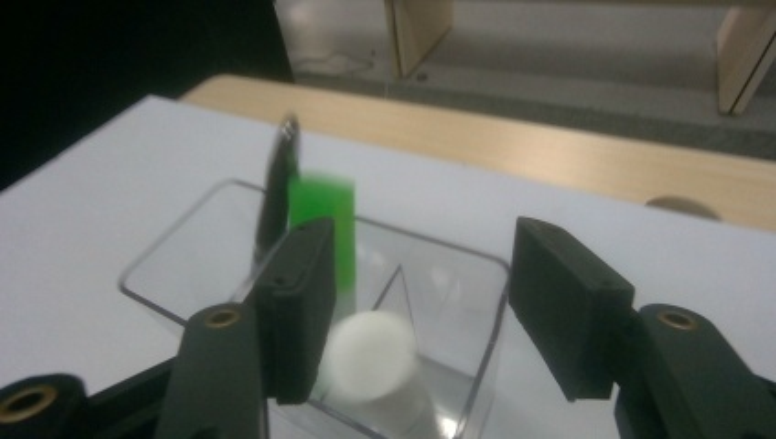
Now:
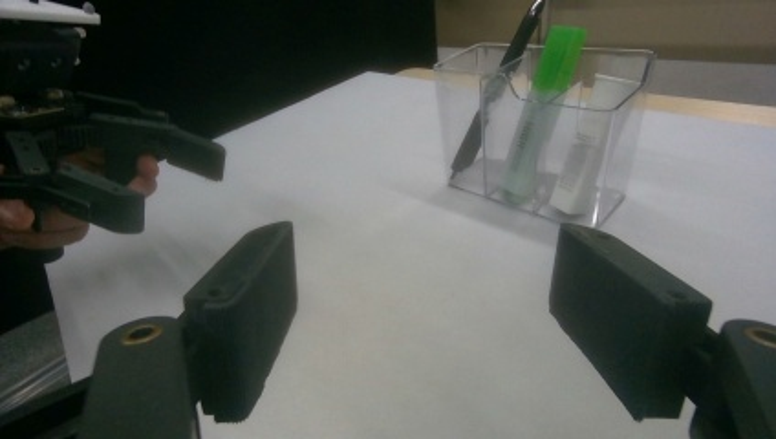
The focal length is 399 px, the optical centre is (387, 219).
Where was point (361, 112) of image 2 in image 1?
[127, 196]
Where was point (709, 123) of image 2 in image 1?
[580, 200]
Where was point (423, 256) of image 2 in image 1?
out of view
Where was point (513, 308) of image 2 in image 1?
out of view
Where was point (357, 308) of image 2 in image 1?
out of view
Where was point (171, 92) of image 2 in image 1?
out of view
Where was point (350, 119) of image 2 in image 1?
[108, 215]
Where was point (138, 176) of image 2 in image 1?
out of view
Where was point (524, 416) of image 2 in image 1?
out of view
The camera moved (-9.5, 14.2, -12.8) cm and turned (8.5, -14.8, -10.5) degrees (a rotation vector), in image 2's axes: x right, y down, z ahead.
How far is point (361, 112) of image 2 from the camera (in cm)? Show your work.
In image 1: (127, 196)
Lens distortion: small
With the camera's turn undone = (127, 196) rotated by (-8.5, 14.8, 10.5) degrees = (258, 222)
Disparity in y = 222 - 112 = 110 px
Pixels from centre = 222 - 219 = 3 px
Depth = (focal length × move down - pixels from centre × move ahead) / disparity = (399 × 14.2 - 3 × (-12.8)) / 110 = (5665.8 - (-38.4)) / 110 = 5704.2 / 110 = 51.9 cm
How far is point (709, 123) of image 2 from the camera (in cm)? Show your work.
In image 1: (580, 200)
Lens distortion: small
With the camera's turn undone = (580, 200) rotated by (-8.5, 14.8, 10.5) degrees = (727, 315)
Disparity in y = 315 - 123 = 192 px
Pixels from centre = 315 - 219 = 96 px
Depth = (focal length × move down - pixels from centre × move ahead) / disparity = (399 × 14.2 - 96 × (-12.8)) / 192 = (5665.8 - (-1228.8)) / 192 = 6894.6 / 192 = 35.9 cm
